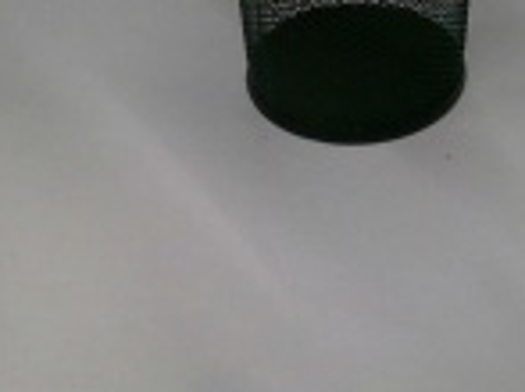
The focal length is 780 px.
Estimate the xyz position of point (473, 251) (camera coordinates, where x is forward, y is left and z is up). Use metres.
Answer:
(0.235, -0.064, -0.017)

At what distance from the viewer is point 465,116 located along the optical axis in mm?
280

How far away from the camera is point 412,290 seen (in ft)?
0.75

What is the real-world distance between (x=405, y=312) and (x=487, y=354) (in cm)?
2.6

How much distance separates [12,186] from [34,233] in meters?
0.03

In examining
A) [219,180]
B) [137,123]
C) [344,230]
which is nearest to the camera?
[344,230]

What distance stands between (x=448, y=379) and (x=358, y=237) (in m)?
0.06

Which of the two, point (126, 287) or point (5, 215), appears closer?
point (126, 287)

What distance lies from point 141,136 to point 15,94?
0.216ft

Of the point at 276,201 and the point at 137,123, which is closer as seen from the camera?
the point at 276,201

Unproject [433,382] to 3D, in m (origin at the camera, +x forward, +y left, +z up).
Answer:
(0.205, -0.046, -0.050)

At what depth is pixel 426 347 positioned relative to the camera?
0.21 metres

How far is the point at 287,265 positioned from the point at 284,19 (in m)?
0.08

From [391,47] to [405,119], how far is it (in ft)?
0.10

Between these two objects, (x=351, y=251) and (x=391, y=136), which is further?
(x=391, y=136)

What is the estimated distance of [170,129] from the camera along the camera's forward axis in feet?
0.96

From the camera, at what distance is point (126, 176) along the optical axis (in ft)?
0.91

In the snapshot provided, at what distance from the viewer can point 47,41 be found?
0.34 metres

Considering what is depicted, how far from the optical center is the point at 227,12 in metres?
0.34

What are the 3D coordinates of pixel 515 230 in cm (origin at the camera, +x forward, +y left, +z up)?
(23.9, -7.8, -1.1)

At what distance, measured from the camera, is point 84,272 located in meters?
0.25

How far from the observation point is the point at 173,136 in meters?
0.29

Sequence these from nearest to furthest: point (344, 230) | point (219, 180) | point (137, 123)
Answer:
point (344, 230) < point (219, 180) < point (137, 123)
